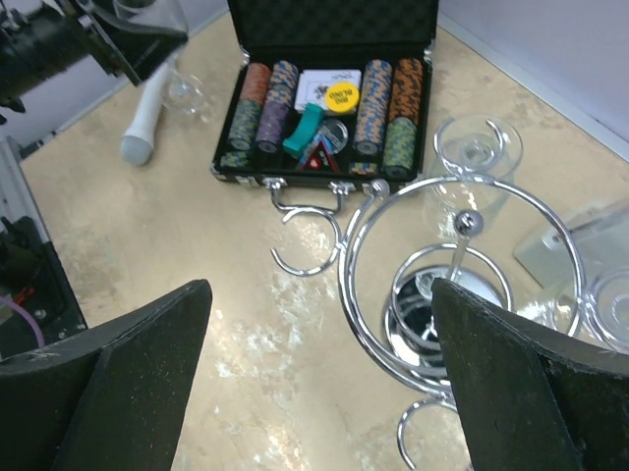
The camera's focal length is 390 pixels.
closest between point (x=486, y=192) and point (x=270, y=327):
point (x=486, y=192)
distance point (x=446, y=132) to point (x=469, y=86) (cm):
34.2
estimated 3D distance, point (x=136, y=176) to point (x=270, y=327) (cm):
34.8
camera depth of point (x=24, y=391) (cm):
5.8
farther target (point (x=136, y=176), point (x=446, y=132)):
point (x=136, y=176)
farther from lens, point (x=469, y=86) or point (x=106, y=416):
point (x=469, y=86)
